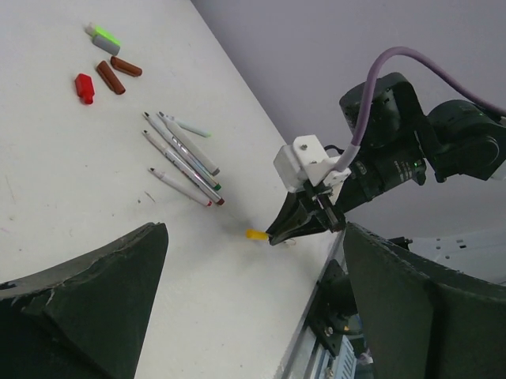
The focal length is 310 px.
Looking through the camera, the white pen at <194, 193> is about 14.6 in away.
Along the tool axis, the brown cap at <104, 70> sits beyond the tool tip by 10.1 in.
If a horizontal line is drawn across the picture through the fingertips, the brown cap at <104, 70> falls above it.
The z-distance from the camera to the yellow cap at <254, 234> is 15.3 in.
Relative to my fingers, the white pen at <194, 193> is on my left.
